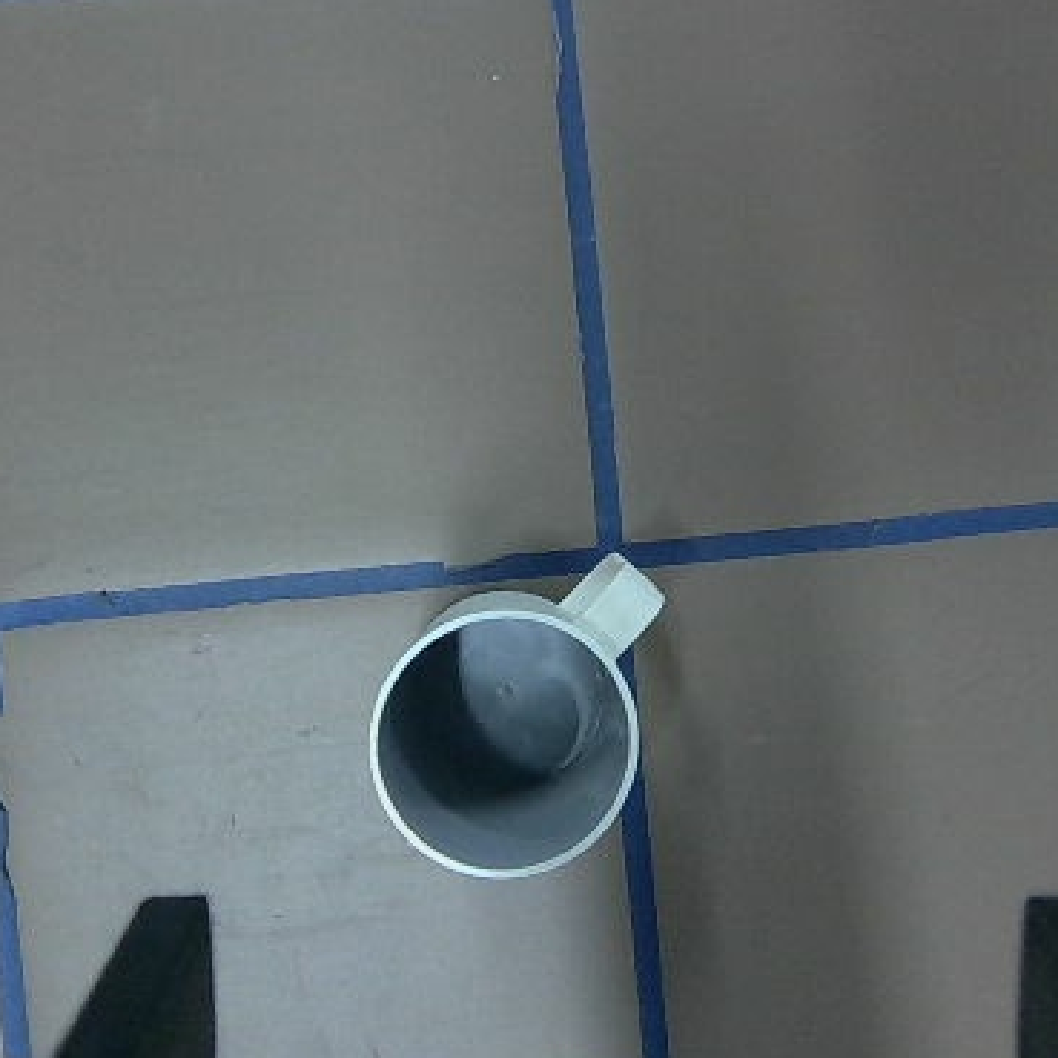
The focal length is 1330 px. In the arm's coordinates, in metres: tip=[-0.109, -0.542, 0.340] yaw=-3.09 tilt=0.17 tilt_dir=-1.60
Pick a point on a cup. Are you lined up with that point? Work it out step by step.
Cup: pixel (506, 741)
Spot straight below the gripper: (535, 653)
Error right in the image ~ -0.012 m
Error up in the image ~ -0.032 m
Image right, in the arm's axes = (cos(yaw), sin(yaw)) = (cos(-3.09), sin(-3.09)) = (-0.999, -0.052)
Image up, in the arm's axes = (-sin(yaw), cos(yaw)) = (0.052, -0.999)
Move = error right * image right + error up * image up = -0.012 * (-0.999, -0.052) + (-0.032) * (0.052, -0.999) = (0.010, 0.033) m
Goal = tip + move = (-0.109, -0.542) + (0.010, 0.033) = (-0.099, -0.509) m
Distance to move = sqrt(0.010**2 + 0.033**2) = 0.034 m
Lined up (within 0.02 m)? 0.034 >= 0.02, so no
